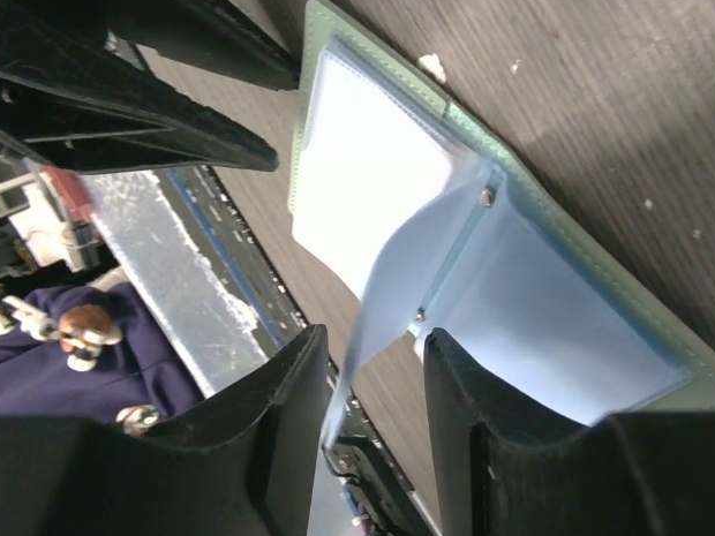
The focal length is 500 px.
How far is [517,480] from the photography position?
0.049 m

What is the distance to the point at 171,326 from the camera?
70.9 centimetres

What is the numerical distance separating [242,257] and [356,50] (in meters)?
0.217

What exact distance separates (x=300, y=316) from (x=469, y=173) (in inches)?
7.96

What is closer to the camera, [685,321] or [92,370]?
[685,321]

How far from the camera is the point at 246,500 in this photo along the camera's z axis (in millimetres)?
64

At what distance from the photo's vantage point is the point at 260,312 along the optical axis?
368 mm

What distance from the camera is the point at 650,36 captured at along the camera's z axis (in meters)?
0.093

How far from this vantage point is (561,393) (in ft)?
0.473

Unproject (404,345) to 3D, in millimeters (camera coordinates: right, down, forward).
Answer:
(22, 36, 229)

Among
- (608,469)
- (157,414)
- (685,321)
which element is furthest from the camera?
(157,414)

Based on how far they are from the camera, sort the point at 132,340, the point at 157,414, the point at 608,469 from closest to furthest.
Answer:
1. the point at 608,469
2. the point at 157,414
3. the point at 132,340

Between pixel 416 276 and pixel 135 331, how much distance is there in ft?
3.563

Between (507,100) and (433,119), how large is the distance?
0.075ft

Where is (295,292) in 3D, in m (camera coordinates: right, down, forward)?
(-0.037, 0.015, 0.301)

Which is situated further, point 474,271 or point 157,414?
point 157,414

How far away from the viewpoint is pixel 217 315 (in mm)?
470

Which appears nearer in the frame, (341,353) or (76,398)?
(341,353)

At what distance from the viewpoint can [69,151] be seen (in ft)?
0.594

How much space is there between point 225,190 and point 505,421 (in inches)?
10.56

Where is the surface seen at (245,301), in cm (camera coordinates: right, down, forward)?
(-8.4, 2.5, 37.8)

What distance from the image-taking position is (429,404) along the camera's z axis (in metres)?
0.129

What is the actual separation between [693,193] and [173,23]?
0.534 feet
